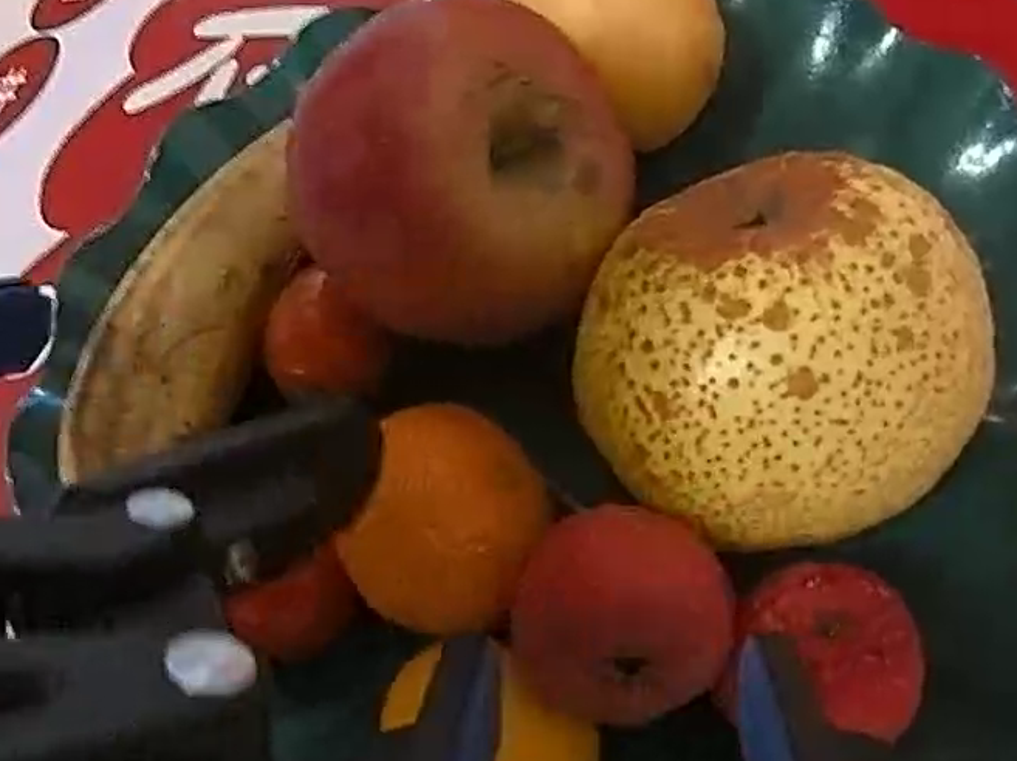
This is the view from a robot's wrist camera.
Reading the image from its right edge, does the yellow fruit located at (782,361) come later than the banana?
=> no
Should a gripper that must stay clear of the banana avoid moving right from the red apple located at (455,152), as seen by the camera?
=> no
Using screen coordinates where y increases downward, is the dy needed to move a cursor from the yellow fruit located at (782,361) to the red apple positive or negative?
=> negative
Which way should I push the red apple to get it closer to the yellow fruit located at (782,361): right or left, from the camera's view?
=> right
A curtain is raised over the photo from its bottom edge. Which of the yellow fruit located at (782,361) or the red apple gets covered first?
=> the yellow fruit
